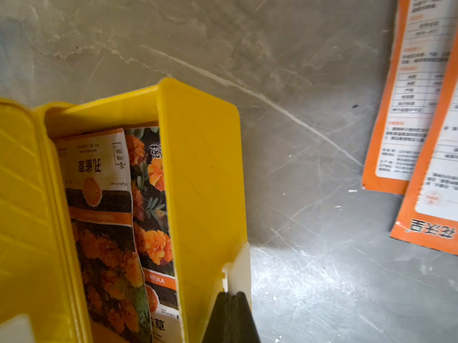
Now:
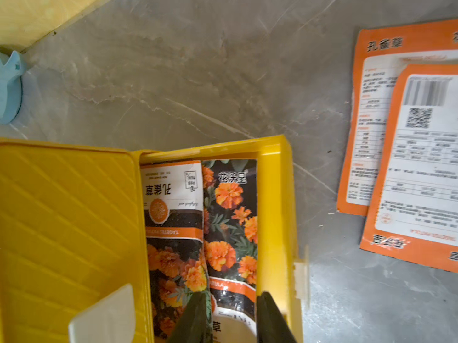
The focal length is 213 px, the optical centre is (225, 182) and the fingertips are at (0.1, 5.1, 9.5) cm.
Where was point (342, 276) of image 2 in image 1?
[364, 270]
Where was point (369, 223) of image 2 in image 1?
[406, 204]
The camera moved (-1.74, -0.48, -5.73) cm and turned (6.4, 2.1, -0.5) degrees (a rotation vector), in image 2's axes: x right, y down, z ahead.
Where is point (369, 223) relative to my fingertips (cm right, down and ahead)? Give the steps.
Same point in image 1: (406, 204)
Lens distortion: small
Without the rotation = (406, 204) rotated by (-6.4, -2.1, 0.5) degrees = (396, 229)
Parallax in x = 396 - 369 = 27 px
Pixels from centre = 396 - 225 = 171 px
Depth = (focal length * move right - pixels from centre * move ahead) / parallax = (213 * (-1.74) - 171 * (-5.73)) / 27 = (-370.62 - (-979.83)) / 27 = 609.21 / 27 = 22.6 cm
Right of the camera ~ 15.3 cm
Down from the camera ~ 4.1 cm
Offset = (right, down, depth) - fingertips = (15.3, 4.1, 22.6) - (0.1, 5.1, 9.5) = (15.2, -1.0, 13.1) cm
Between the fingers? no
